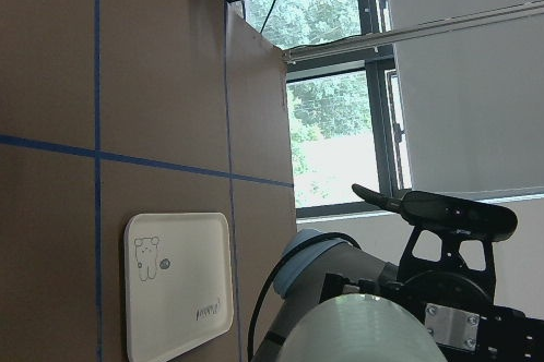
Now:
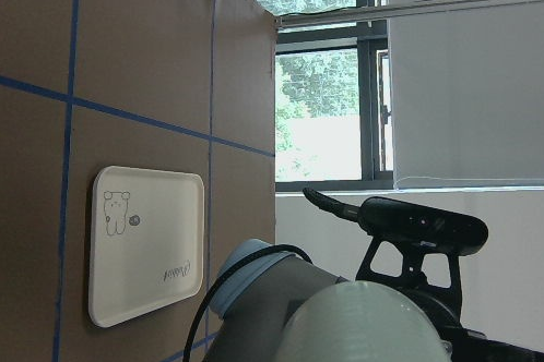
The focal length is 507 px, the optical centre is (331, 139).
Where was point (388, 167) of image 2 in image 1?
[406, 184]
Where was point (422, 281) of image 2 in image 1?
moved
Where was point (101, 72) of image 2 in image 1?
[124, 125]
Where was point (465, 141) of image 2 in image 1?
[481, 153]
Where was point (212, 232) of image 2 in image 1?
[239, 268]
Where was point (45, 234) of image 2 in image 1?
[83, 287]
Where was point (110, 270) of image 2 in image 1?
[146, 315]
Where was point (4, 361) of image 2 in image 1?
out of view
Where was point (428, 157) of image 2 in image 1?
[445, 172]
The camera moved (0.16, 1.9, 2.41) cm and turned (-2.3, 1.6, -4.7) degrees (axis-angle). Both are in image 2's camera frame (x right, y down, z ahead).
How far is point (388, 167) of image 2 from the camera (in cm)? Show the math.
In image 1: (406, 184)
Lens distortion: small
With the camera's turn undone = (406, 184) rotated by (2.3, -1.6, 4.7) degrees = (388, 169)
Disparity in y = 169 - 167 = 2 px, too small to triangulate
Depth ~ 274.5 cm
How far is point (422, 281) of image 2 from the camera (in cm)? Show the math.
In image 1: it moved, so can't triangulate
Depth ~ 35.7 cm
